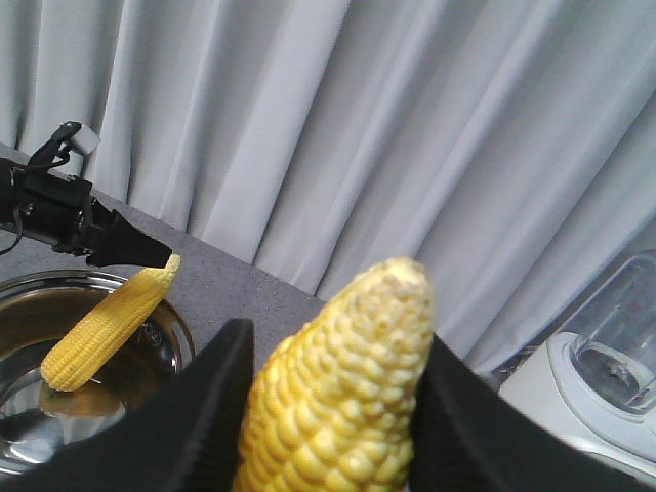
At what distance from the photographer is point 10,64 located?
2.754 ft

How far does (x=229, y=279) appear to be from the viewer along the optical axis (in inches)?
33.50

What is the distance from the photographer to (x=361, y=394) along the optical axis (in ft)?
0.30

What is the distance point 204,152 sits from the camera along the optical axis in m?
0.82

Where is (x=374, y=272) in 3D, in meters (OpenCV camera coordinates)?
(0.009, 0.008, 0.100)

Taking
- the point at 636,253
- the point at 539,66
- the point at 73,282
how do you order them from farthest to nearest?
the point at 636,253 → the point at 539,66 → the point at 73,282

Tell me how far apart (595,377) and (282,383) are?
0.72m

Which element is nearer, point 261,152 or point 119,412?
point 119,412

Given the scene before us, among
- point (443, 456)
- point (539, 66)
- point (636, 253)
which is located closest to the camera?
point (443, 456)

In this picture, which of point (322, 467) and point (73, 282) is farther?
point (73, 282)

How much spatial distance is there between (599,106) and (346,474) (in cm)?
67.6

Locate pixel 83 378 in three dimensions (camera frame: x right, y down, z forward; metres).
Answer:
(-0.259, 0.156, 0.544)

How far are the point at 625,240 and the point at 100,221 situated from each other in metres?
0.66

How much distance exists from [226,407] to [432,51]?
2.124ft

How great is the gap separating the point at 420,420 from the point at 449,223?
0.70 meters

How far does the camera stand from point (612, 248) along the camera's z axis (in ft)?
2.32

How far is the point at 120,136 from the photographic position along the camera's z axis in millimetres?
825

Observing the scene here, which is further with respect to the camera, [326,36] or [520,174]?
[520,174]

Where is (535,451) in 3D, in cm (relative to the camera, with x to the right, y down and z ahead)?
(2.8, 3.0, 7.0)

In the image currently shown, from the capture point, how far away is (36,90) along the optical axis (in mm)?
827

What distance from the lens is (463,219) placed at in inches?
30.35

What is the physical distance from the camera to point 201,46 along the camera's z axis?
0.74 m

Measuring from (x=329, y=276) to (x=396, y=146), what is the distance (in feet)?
0.86
